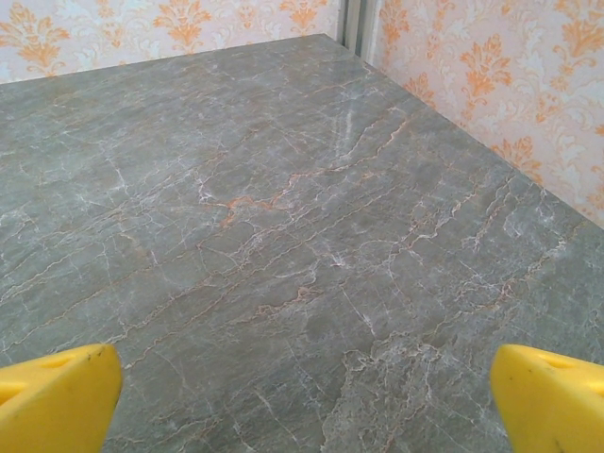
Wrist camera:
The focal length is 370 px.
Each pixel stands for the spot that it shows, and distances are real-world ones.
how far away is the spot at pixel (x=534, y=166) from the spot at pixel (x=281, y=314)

about 25.9 centimetres

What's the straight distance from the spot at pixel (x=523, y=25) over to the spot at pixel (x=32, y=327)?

about 38.6 centimetres

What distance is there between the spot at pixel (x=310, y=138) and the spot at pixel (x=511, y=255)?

about 17.1 centimetres

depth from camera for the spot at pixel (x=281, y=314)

about 18.9 centimetres

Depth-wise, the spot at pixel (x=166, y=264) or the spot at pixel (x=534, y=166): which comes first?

the spot at pixel (x=166, y=264)

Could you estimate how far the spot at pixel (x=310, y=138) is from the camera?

about 30.2 centimetres

